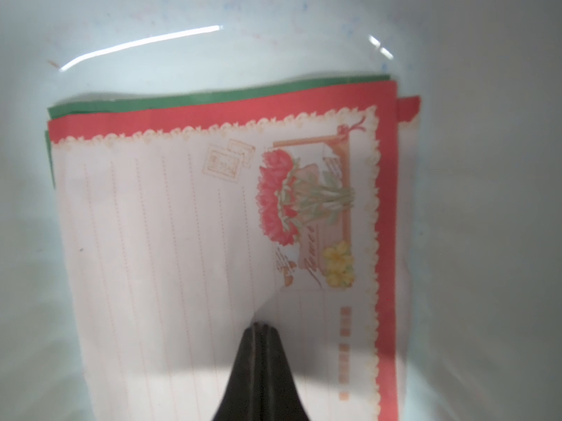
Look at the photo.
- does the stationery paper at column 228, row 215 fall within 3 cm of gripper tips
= no
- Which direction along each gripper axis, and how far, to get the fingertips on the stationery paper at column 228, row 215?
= left 1.4 cm, up 4.6 cm, forward 1.3 cm
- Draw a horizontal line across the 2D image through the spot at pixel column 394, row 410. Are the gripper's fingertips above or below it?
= above
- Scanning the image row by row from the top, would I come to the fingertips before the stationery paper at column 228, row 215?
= no
